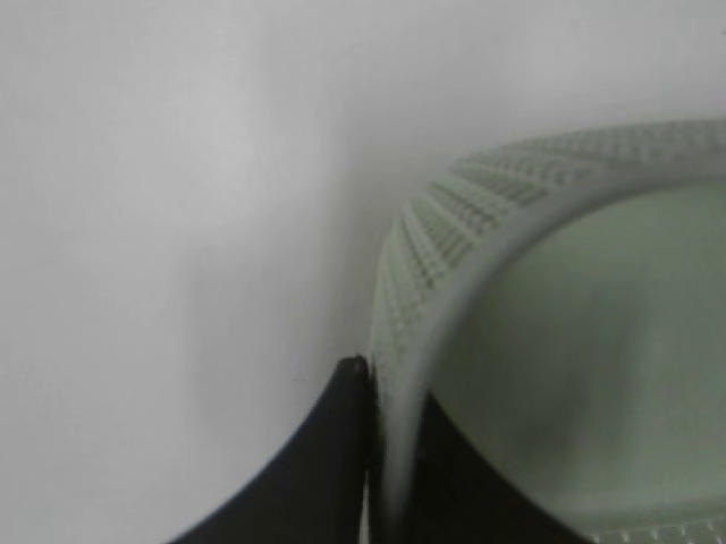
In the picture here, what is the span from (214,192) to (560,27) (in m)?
0.108

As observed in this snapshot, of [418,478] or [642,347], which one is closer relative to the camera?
[418,478]

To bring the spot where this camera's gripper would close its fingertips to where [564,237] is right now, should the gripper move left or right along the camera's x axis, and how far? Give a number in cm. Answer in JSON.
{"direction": "right", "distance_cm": 4.8}

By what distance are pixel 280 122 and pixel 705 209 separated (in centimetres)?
11.4

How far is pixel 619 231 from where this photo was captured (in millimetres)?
143

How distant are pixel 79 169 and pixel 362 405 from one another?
11.3cm

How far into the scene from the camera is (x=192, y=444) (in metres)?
0.181

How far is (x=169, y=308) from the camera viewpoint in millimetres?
170

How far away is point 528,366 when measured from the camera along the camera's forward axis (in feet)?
0.504

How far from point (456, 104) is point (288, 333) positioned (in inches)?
3.36

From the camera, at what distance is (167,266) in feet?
0.547

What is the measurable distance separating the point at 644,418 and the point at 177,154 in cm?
15.4

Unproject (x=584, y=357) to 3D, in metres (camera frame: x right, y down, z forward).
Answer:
(0.060, 0.028, 0.154)

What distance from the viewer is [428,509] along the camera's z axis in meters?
0.067

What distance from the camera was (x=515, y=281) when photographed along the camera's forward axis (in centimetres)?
14.5

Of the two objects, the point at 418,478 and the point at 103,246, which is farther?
the point at 103,246

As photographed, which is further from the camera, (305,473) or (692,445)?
(692,445)

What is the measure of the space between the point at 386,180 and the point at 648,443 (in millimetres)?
109

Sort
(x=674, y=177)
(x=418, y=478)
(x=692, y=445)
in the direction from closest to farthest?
1. (x=418, y=478)
2. (x=674, y=177)
3. (x=692, y=445)

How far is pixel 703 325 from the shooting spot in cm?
15.4

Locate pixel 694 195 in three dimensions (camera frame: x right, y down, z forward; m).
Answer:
(0.082, -0.015, 0.141)

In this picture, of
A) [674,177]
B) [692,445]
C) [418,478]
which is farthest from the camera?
[692,445]

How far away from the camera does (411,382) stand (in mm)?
105

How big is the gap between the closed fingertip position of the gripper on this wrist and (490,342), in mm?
44

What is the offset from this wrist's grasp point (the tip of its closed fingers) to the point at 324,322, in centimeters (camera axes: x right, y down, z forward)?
(-1.5, -1.2, 5.4)

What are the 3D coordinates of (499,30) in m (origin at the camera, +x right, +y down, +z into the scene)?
(0.037, -0.063, 0.155)

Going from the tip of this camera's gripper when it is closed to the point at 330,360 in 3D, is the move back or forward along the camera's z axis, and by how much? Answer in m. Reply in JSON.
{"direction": "forward", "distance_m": 0.057}
